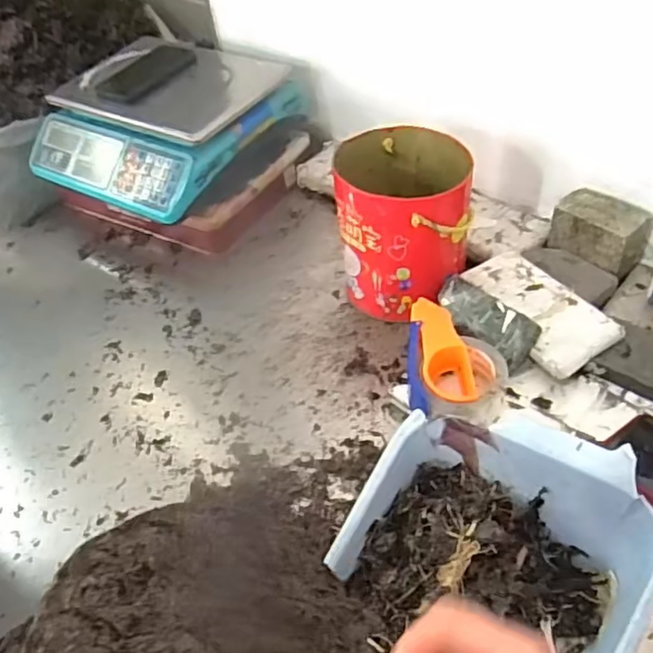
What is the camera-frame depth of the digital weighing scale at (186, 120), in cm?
96.2
